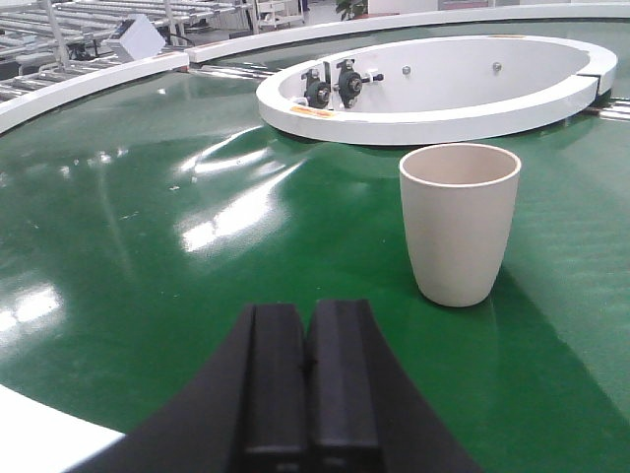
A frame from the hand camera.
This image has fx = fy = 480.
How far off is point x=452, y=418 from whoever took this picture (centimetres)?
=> Looks like 27.5cm.
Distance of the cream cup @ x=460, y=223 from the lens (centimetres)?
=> It's roughly 30.9cm from the lens.
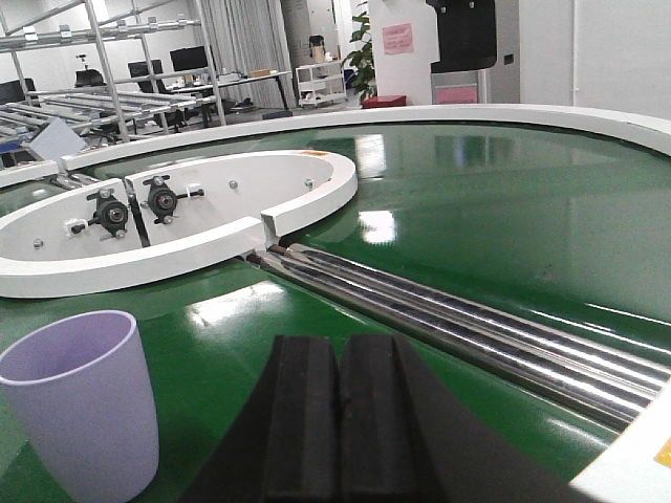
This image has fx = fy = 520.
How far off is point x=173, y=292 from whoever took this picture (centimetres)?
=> Looks like 59.4cm.
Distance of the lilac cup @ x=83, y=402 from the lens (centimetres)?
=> It's roughly 28.7cm from the lens.
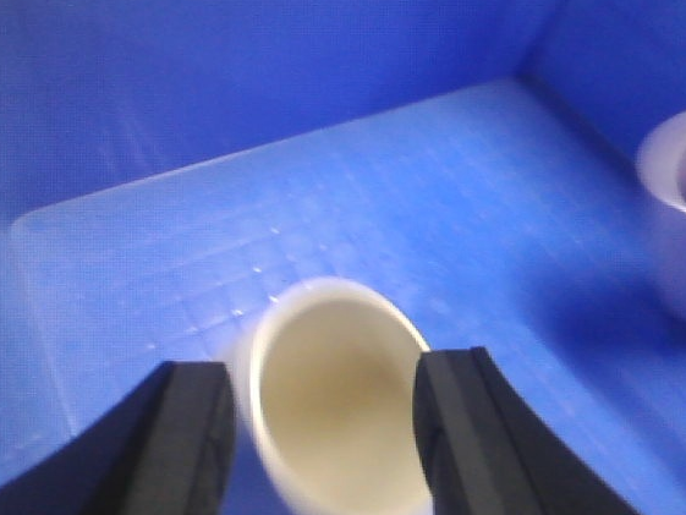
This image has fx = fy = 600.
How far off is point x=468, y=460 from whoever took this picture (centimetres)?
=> Looks like 8.6cm.
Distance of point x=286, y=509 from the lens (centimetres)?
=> It's roughly 21.4cm from the lens.
